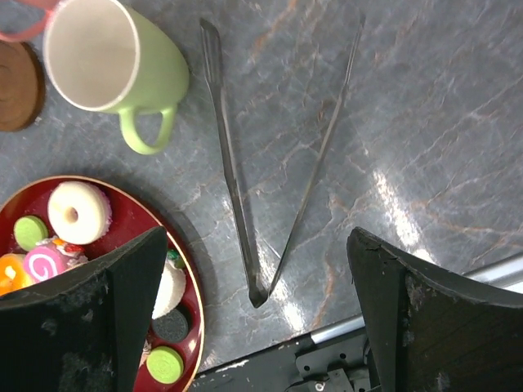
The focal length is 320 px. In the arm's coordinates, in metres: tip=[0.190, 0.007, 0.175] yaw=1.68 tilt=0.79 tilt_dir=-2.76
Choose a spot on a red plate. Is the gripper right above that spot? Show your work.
Red plate: pixel (133, 220)
Spot straight below the gripper: (301, 192)
Error right in the picture ≈ -0.186 m
Error up in the picture ≈ -0.035 m
Picture right, in the arm's axes = (cos(yaw), sin(yaw)) = (cos(1.68), sin(1.68)) = (-0.109, 0.994)
Picture up, in the arm's axes = (-sin(yaw), cos(yaw)) = (-0.994, -0.109)
Move = error right × picture right + error up × picture up = -0.186 × (-0.109, 0.994) + (-0.035) × (-0.994, -0.109) = (0.055, -0.181) m
New position = tip + move = (0.190, 0.007) + (0.055, -0.181) = (0.245, -0.174) m
Length of the move = √(0.055² + (-0.181)²) = 0.189 m
Lined up (within 0.02 m)? 0.189 ≥ 0.02, so no
